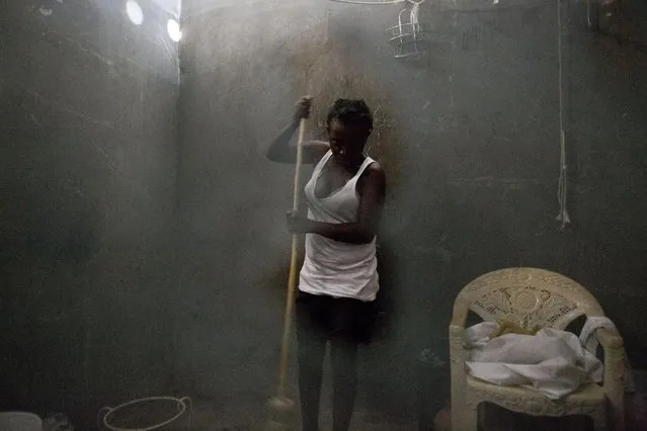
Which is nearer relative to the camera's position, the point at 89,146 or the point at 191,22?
the point at 89,146

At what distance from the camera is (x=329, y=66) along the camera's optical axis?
2.80 meters

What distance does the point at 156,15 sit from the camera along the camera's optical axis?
2852 mm

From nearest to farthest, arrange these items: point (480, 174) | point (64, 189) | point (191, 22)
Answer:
point (64, 189), point (480, 174), point (191, 22)

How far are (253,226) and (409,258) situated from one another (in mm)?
1023

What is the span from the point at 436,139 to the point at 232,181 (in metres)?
1.34

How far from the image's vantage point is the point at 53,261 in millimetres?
2115

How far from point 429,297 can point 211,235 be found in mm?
1484

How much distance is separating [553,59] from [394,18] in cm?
92

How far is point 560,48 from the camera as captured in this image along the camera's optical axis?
2443 millimetres

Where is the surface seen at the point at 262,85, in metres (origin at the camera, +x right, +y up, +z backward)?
(-0.40, 0.85, -2.93)

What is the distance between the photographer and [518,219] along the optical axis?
8.27ft

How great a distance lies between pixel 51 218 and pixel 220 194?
1104 millimetres

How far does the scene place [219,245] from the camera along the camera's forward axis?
3025 millimetres

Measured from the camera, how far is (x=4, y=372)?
1898mm

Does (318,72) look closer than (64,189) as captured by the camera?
No

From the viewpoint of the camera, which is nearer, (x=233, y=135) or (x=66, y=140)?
(x=66, y=140)

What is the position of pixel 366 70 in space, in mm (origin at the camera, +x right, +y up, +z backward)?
(259, 884, -2736)

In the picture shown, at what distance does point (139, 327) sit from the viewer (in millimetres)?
2744

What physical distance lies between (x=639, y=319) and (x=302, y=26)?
2.53 meters

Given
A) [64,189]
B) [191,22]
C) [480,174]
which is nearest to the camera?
[64,189]

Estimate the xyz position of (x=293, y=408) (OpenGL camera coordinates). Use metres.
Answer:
(-0.16, -1.00, -2.34)

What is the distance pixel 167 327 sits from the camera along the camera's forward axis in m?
3.02
